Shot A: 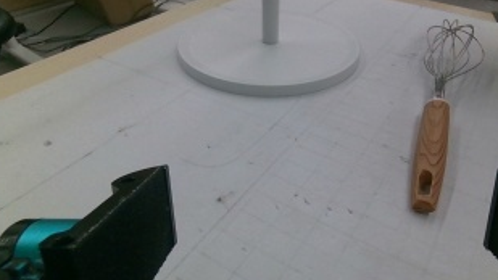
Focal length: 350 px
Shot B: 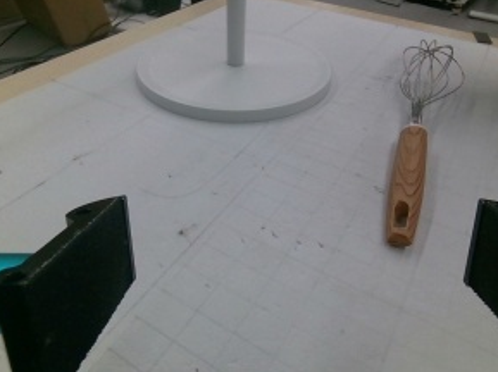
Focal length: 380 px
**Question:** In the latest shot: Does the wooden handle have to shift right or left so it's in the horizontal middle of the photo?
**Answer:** left

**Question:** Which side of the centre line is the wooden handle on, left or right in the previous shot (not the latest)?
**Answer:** right

